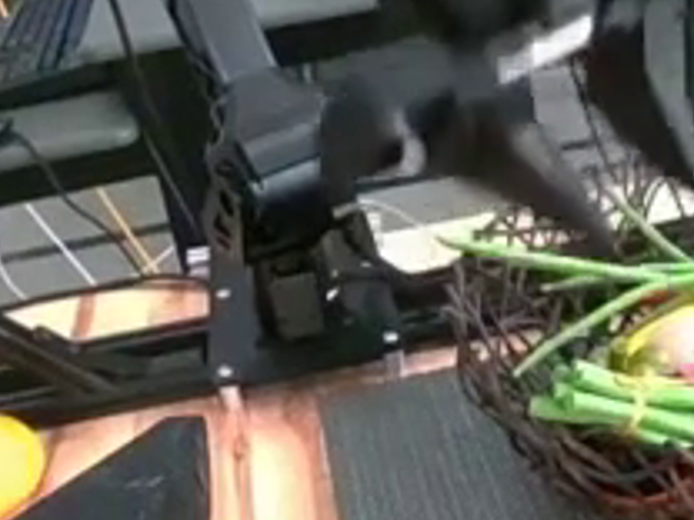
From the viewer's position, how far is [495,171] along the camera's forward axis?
0.416 meters

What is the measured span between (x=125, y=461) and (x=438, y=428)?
0.545m

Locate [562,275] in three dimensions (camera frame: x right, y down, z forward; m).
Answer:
(0.121, 0.008, 0.602)

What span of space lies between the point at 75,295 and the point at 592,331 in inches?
17.70

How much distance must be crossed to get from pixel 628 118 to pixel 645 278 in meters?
0.164

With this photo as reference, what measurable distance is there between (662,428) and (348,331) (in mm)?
312

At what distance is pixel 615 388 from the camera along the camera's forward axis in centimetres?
42.8

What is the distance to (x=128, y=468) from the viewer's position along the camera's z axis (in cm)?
9.1

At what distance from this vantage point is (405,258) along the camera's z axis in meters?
0.816

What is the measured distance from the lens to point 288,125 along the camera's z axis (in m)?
0.642

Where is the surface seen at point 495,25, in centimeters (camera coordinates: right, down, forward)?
(5.6, -8.8, 40.6)

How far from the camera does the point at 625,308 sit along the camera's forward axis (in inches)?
22.95

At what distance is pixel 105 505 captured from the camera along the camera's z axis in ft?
0.269

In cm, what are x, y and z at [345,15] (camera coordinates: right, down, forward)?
(-0.1, -22.7, 100.4)

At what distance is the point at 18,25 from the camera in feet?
4.563

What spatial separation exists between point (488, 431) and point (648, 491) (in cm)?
16.1

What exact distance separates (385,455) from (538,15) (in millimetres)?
294

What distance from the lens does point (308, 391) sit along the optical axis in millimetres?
686
